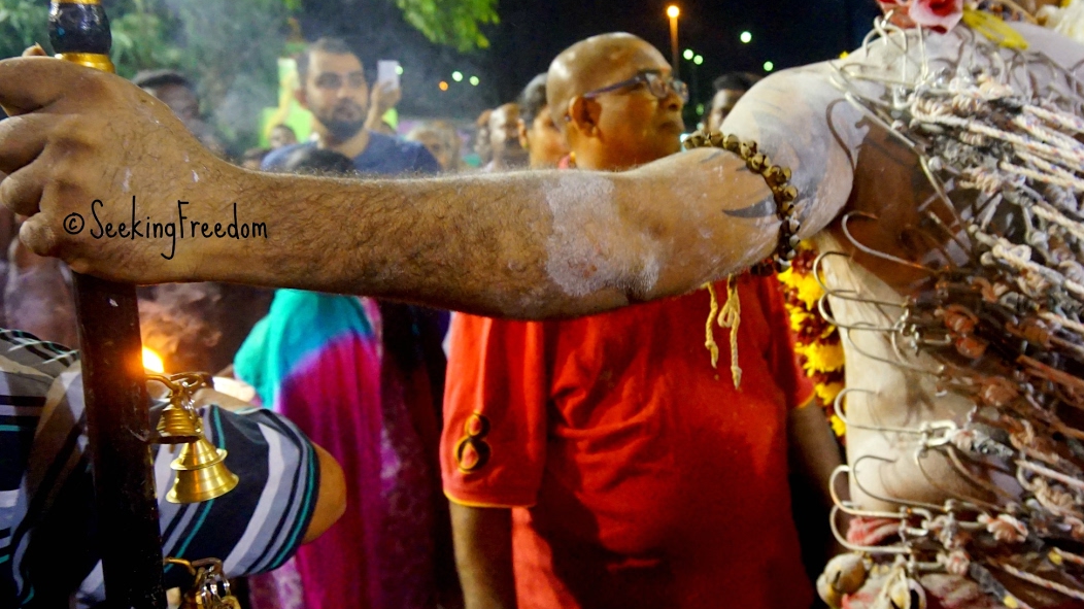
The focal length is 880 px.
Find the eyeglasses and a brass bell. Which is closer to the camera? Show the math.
Eyeglasses: at (650, 83), depth ≈ 146.9 cm
Brass bell: at (194, 441), depth ≈ 65.1 cm
Comparison: 65.1 < 146.9
Closer to the camera: brass bell
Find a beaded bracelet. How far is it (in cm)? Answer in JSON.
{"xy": [775, 187], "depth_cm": 72.3}
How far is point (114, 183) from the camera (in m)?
0.535
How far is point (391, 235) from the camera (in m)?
0.594
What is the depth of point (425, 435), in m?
1.606
